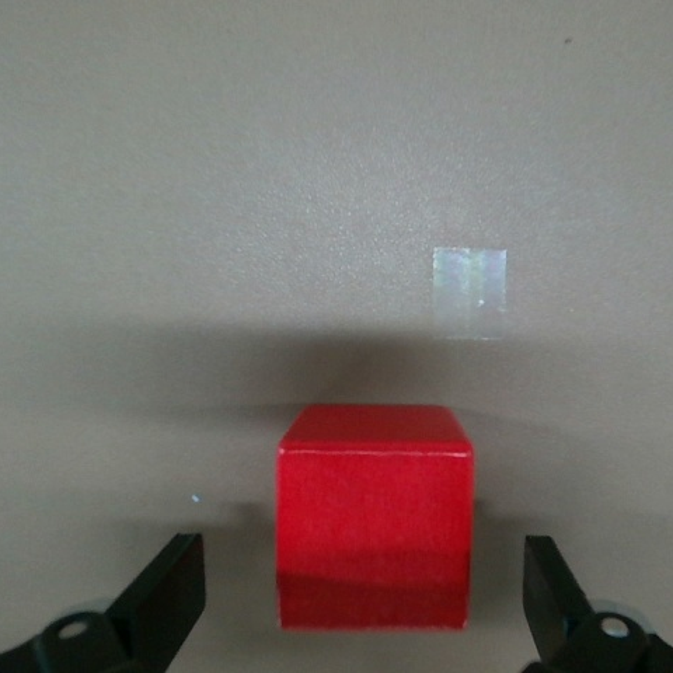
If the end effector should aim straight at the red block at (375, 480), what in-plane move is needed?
Adjust 4 mm right and 32 mm up.
